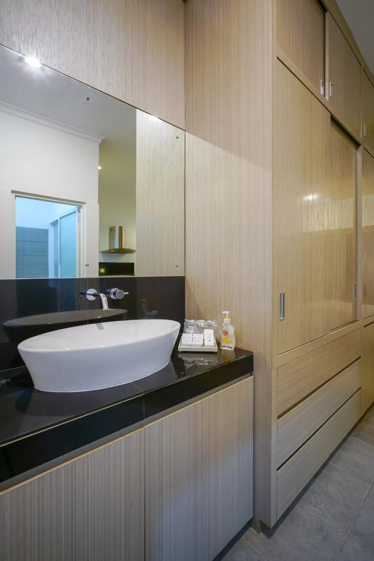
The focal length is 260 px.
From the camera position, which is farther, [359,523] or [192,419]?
[359,523]

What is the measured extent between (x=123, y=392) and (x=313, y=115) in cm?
151

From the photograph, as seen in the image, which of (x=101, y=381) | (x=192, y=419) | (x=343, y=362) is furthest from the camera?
(x=343, y=362)

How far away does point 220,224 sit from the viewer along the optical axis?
4.11 feet

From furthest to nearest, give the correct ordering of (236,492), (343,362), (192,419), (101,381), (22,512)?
1. (343,362)
2. (236,492)
3. (192,419)
4. (101,381)
5. (22,512)

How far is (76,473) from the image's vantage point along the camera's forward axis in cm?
63

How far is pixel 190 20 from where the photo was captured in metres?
1.39

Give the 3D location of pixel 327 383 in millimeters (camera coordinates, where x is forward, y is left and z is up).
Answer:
(1438, -784, -575)

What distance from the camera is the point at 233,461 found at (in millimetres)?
1038

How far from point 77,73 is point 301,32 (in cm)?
106

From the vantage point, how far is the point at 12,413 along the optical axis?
2.08 feet

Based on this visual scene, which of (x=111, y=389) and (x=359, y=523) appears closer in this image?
(x=111, y=389)

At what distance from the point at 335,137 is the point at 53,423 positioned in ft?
6.30

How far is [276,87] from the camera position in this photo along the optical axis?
1048 millimetres

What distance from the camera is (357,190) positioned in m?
1.81

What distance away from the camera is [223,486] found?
3.29 ft

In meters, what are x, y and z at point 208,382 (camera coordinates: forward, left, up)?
(0.93, -0.08, -0.37)

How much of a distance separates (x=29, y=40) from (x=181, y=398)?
1.39 m

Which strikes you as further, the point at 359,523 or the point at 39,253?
the point at 359,523

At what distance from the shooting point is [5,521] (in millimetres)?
540

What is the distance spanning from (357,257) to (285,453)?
4.45ft

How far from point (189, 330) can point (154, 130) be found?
41.0 inches

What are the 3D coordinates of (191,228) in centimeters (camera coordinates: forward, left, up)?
(142, -3, 29)
